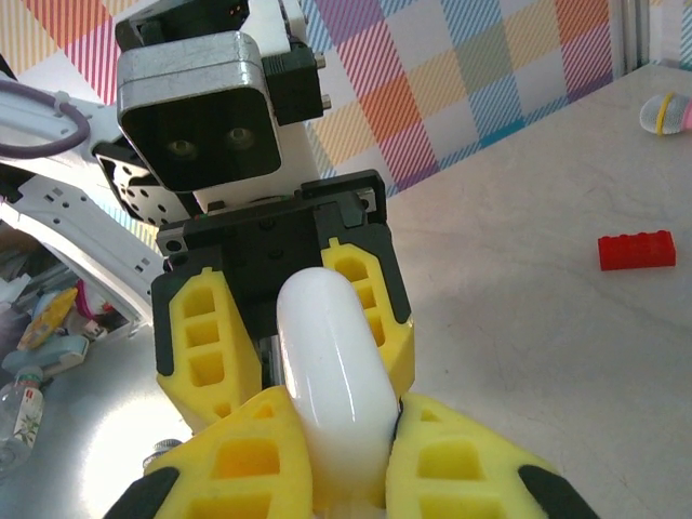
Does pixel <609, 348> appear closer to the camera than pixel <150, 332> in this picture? Yes
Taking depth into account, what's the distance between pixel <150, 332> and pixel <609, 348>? 703 mm
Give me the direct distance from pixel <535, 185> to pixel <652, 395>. 336 mm
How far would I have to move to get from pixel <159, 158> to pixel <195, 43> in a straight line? 35 mm
